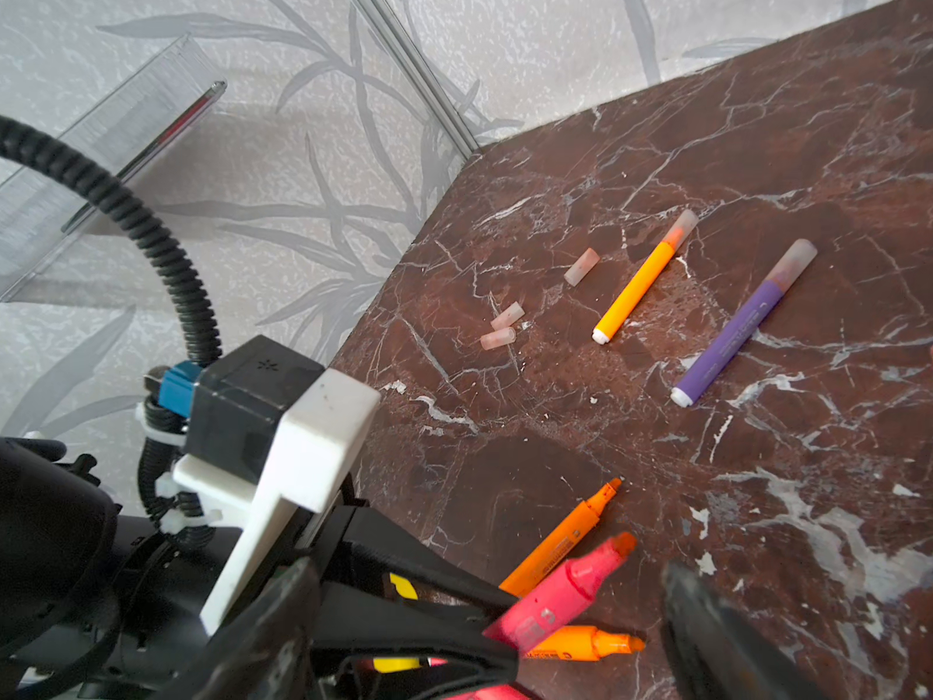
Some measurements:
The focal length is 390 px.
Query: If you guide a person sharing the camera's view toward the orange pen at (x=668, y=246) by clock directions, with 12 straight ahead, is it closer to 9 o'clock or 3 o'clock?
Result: 3 o'clock
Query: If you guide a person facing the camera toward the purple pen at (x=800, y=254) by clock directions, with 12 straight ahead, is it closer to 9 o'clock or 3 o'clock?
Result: 9 o'clock
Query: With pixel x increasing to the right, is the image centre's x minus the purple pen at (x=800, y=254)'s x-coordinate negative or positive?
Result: negative
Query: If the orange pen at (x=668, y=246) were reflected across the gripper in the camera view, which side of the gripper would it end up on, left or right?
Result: left
